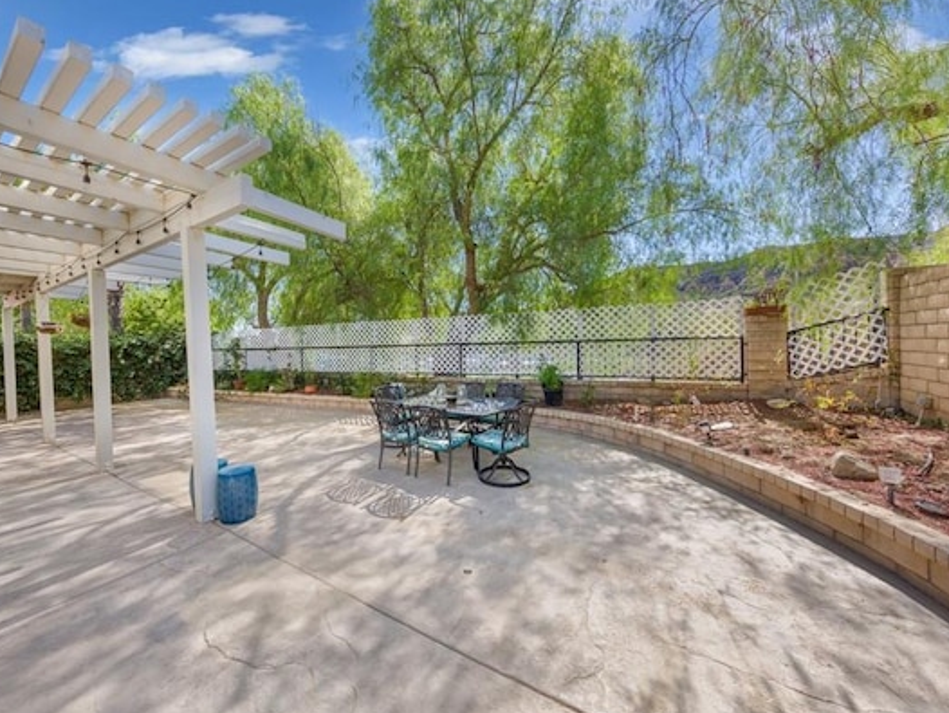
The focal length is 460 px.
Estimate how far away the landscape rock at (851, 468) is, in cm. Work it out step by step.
Endpoints: (829, 464), (877, 469)
True size ≈ 34.2 cm
Apparent size = √((877 - 829)² + (469 - 464)²) = 48 px
Depth = focal length × true size / apparent size = 460 × 34.2 / 48 = 327.8 cm
